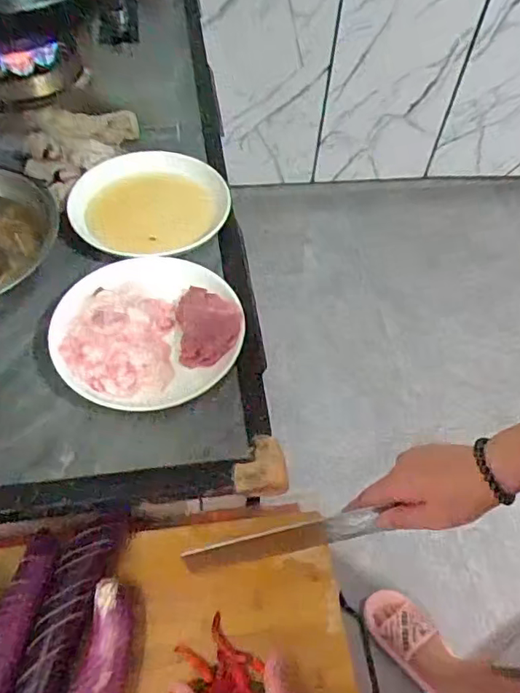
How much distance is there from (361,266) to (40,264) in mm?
1412

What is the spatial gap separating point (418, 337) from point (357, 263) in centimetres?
37.0

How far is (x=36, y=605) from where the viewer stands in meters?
0.499

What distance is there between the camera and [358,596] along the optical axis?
49.50 inches

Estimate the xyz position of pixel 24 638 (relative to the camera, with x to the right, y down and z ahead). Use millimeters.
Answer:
(-207, 256, 484)

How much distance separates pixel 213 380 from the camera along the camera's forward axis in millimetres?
558

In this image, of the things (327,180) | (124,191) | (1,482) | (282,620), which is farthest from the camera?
(327,180)

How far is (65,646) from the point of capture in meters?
0.491

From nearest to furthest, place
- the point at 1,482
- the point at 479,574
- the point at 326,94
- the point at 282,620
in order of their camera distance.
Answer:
1. the point at 1,482
2. the point at 282,620
3. the point at 479,574
4. the point at 326,94

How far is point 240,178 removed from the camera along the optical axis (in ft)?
5.906

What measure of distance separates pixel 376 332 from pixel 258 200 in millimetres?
610

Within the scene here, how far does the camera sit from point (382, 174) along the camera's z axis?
1921mm

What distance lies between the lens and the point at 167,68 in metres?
0.953

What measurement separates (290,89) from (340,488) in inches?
43.79

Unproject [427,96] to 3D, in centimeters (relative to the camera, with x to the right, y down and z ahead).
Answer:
(51.0, -76.4, 168.5)

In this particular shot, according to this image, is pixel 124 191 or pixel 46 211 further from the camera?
pixel 124 191

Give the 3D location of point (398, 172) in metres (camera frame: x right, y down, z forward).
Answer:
(0.479, -0.605, 1.915)

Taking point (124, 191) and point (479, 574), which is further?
point (479, 574)

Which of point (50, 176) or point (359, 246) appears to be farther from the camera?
point (359, 246)

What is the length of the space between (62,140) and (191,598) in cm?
55.3

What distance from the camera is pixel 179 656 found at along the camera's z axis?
53.2cm

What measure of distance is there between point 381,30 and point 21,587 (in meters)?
1.511

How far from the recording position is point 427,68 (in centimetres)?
159.2
